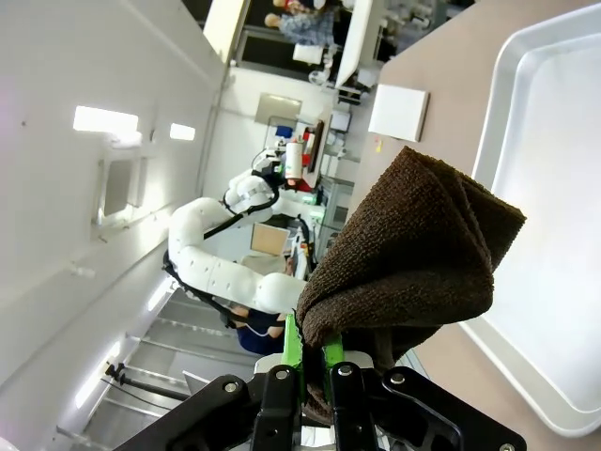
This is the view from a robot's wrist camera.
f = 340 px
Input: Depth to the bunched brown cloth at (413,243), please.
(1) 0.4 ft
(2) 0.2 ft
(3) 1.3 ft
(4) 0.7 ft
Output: (1) 0.4 ft
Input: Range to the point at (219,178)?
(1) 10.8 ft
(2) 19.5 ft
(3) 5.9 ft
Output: (2) 19.5 ft
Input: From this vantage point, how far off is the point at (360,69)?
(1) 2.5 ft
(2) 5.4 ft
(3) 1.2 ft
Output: (2) 5.4 ft
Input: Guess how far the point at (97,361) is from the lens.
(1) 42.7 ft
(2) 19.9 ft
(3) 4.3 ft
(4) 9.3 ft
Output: (4) 9.3 ft
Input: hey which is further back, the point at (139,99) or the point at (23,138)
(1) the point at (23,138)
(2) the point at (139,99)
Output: (2) the point at (139,99)
